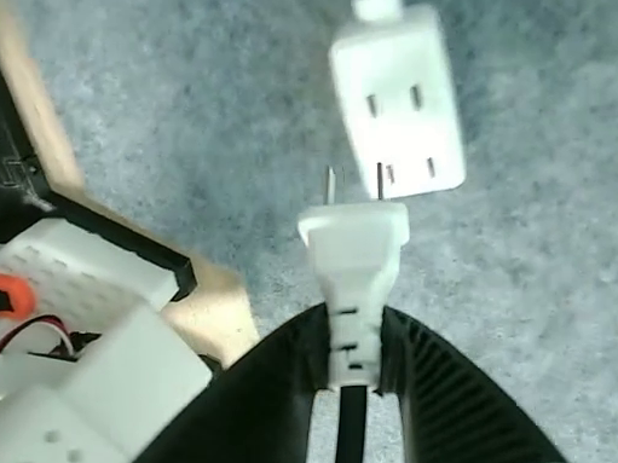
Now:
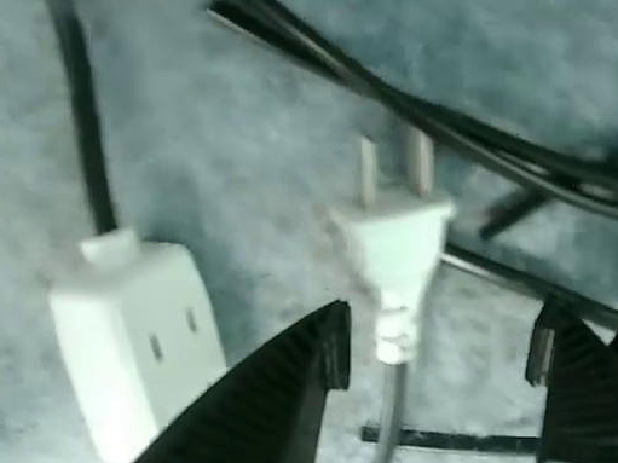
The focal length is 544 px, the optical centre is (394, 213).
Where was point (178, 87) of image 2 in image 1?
out of view
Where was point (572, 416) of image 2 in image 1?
on the gripper
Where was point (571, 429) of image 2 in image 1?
on the gripper
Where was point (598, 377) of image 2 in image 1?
on the gripper
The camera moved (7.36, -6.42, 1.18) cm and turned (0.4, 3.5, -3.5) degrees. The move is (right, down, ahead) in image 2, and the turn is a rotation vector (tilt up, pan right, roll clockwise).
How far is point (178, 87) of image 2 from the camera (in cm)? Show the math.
Same point in image 1: out of view, so can't triangulate
Depth by eye: about 12.0 cm
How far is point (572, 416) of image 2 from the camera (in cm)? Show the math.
Same point in image 1: it moves with the camera, so can't triangulate
Depth by eye: about 8.9 cm
